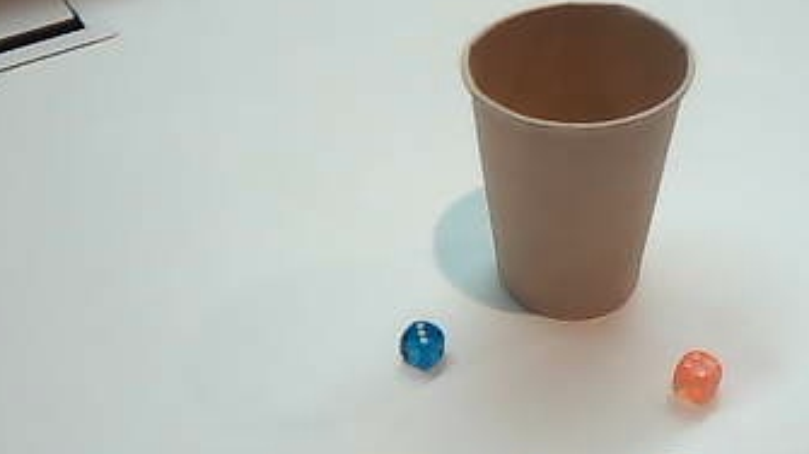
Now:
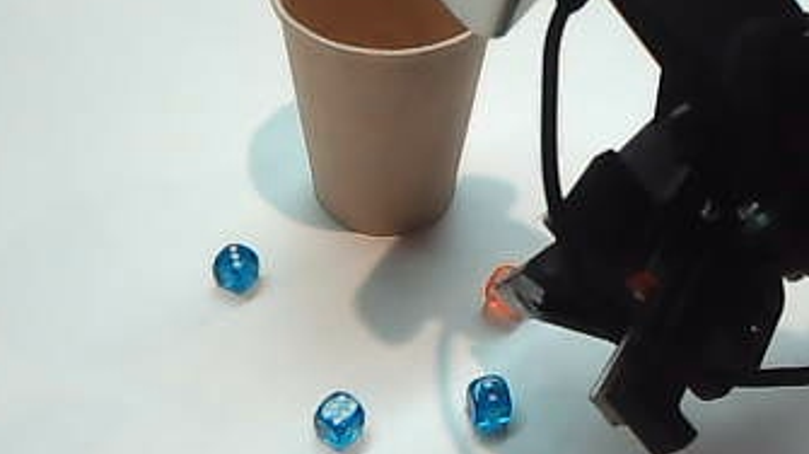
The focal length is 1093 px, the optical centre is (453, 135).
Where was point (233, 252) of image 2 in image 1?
[419, 329]
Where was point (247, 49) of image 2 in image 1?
[433, 140]
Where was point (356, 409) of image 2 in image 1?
out of view
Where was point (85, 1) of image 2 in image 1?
[284, 96]
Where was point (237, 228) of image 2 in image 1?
[424, 306]
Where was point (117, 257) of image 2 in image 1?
[309, 331]
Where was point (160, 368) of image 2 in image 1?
[348, 439]
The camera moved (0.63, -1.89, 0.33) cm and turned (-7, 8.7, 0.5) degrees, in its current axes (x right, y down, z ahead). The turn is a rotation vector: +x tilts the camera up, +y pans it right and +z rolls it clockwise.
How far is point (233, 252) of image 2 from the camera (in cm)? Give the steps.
In image 1: (419, 329)
Lens distortion: small
With the camera's turn undone = (419, 329) rotated by (7, -8.7, -0.5) degrees = (253, 196)
Disparity in y = 196 - 252 = -56 px
Pixels from centre = 196 - 135 = 61 px
Depth = (focal length · move down - pixels from centre · move ahead) / disparity = (1093 · (-1.89) - 61 · 0.33) / (-56) = (-2065.77 - 20.13) / (-56) = -2085.9 / (-56) = 37.2 cm
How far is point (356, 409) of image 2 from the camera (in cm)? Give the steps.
In image 1: out of view, so can't triangulate
Depth ≈ 32.4 cm
